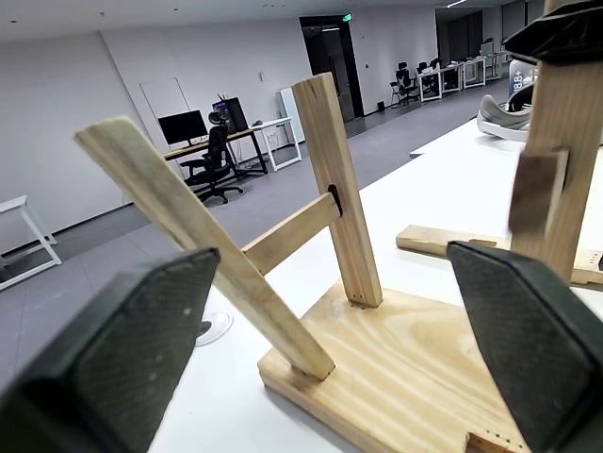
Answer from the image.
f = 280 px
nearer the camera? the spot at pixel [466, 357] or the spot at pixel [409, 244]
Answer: The spot at pixel [466, 357].
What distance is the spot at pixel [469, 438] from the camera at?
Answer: About 16.8 cm.
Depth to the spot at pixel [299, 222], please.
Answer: About 21.5 cm.
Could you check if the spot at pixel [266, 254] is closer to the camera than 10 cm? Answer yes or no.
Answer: No.
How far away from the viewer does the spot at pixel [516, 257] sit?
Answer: About 7.0 cm.
